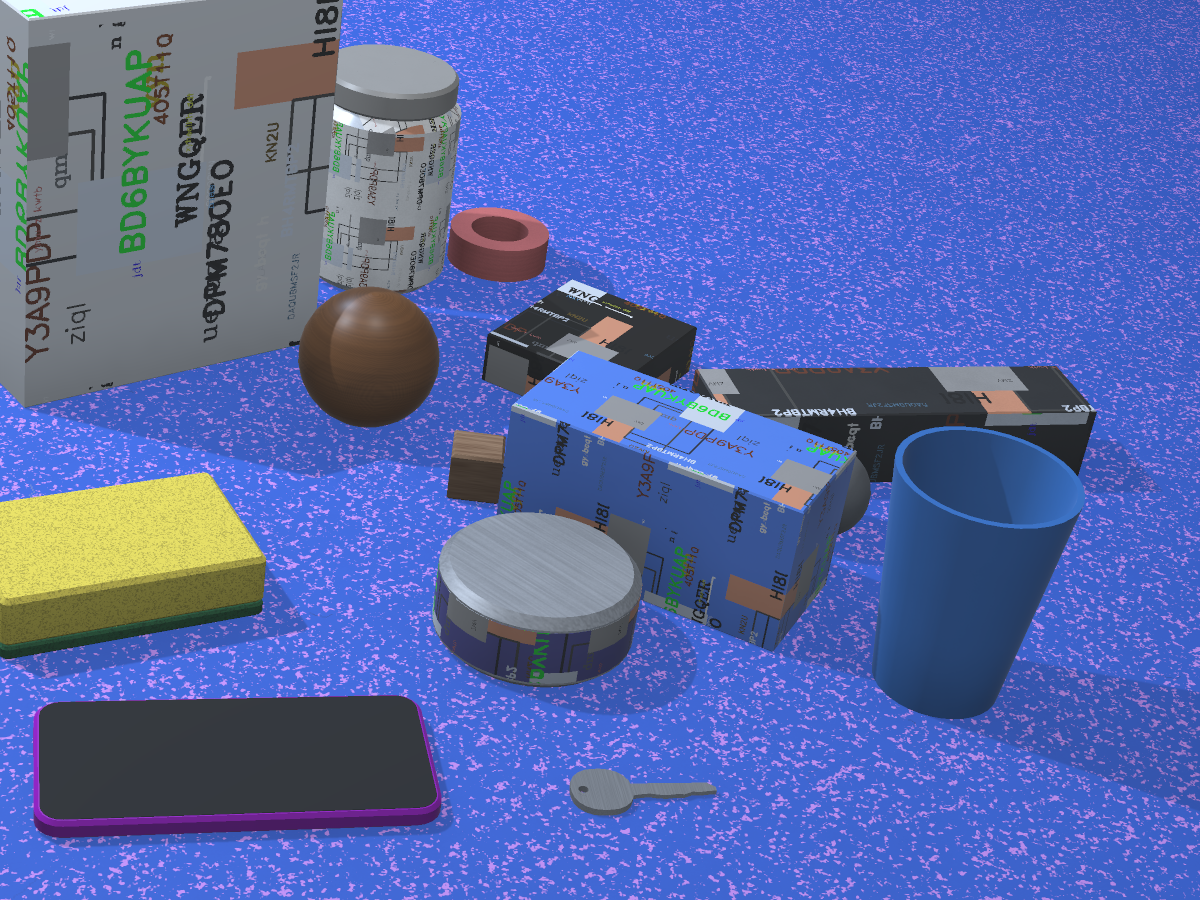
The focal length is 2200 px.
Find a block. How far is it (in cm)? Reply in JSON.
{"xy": [476, 467], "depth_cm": 99.9}
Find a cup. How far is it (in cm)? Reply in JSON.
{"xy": [966, 564], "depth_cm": 86.8}
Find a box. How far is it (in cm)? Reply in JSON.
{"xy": [588, 332], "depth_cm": 111.0}
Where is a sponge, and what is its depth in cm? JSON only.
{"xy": [123, 564], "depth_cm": 87.9}
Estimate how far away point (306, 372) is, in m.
1.026
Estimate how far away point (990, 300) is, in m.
1.276
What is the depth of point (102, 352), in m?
1.036
